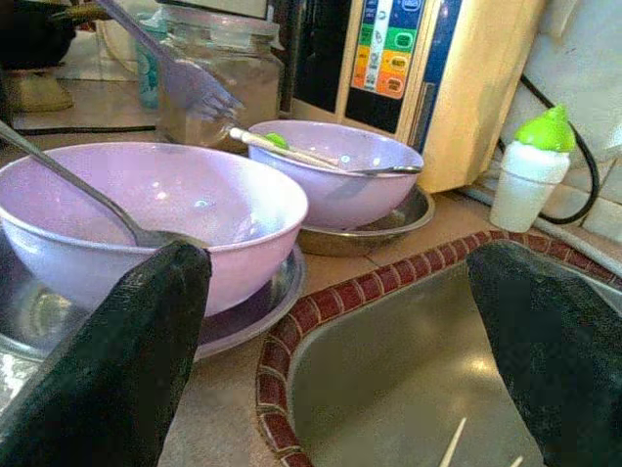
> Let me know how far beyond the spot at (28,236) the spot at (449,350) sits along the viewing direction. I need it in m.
0.238 metres
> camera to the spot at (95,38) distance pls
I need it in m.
0.717 metres
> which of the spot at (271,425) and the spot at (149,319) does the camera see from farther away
the spot at (271,425)
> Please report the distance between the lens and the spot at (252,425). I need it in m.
0.164 metres
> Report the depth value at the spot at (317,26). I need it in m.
0.432 metres
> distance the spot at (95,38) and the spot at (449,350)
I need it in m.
0.790 metres
